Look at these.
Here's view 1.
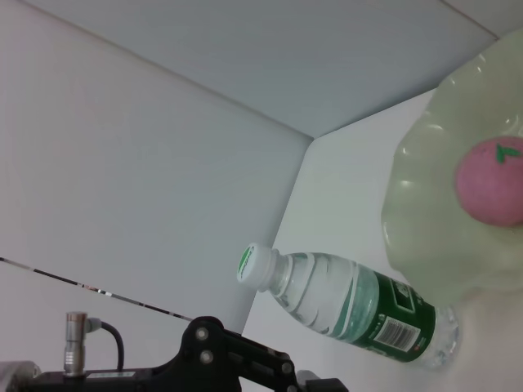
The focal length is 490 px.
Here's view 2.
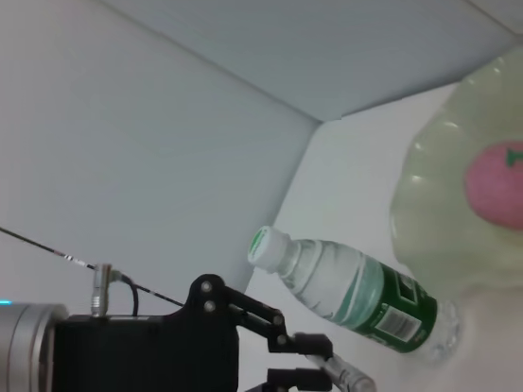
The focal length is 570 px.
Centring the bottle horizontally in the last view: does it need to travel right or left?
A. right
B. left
B
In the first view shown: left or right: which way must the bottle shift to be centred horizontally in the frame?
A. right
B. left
B
